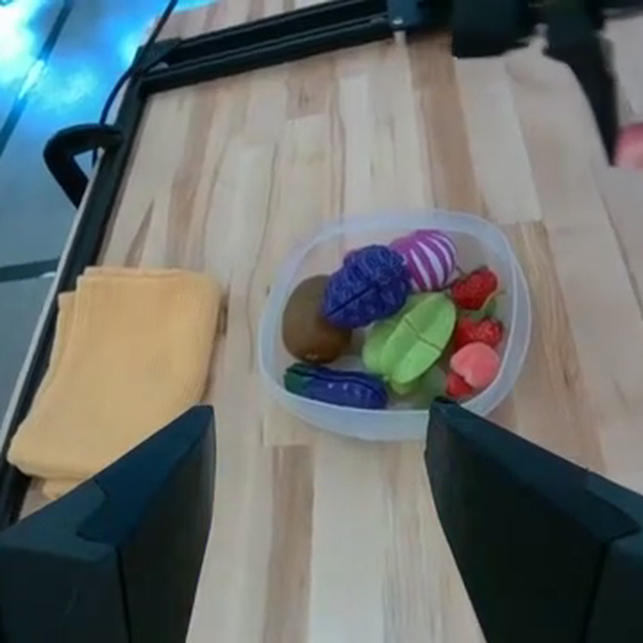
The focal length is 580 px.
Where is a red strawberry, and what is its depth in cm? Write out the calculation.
Location: (477, 284)
Edge pixels: (455, 303), (495, 276)
Apparent size = sqrt((495 - 455)^2 + (303 - 276)^2) = 48 px
Real size: about 3.2 cm
Distance from the camera = focal length * real size / apparent size = 580 * 3.2 / 48 = 38.7 cm
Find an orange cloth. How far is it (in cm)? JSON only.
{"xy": [136, 324], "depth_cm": 47.0}
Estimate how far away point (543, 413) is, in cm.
36.5
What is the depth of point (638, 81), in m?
0.497
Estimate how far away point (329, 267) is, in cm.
48.3
